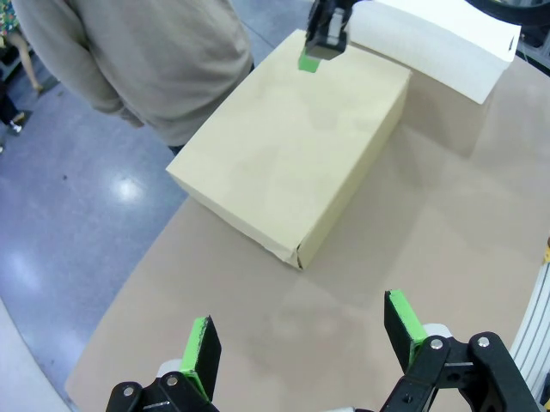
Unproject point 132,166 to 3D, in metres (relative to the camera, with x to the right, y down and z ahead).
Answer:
(-0.850, -0.327, 1.624)

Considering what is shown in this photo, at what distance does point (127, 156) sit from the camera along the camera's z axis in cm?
165.2

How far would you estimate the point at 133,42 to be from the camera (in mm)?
399

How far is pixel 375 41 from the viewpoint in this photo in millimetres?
562

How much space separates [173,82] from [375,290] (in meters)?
0.486

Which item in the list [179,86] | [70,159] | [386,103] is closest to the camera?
[386,103]

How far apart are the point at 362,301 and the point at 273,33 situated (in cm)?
207.9

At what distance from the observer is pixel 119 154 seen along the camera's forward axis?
1.665 meters

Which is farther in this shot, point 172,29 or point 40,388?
point 40,388

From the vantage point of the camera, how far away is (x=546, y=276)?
1.308ft

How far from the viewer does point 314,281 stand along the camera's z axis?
45.0 centimetres

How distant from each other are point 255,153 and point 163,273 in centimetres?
25.1

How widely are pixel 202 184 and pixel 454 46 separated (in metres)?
0.505

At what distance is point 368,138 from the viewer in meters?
0.384

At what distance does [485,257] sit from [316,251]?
0.278 metres

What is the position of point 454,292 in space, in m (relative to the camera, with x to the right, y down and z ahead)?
(0.264, 0.106, 0.416)

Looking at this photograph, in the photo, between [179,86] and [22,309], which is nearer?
[179,86]

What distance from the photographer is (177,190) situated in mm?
1537

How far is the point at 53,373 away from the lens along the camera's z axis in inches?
49.24

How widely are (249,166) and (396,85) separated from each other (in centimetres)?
25.0

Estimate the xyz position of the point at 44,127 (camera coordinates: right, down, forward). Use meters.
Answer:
(-1.903, -0.770, 1.902)

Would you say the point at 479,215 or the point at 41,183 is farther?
the point at 41,183

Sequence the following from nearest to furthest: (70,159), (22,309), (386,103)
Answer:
(386,103), (22,309), (70,159)
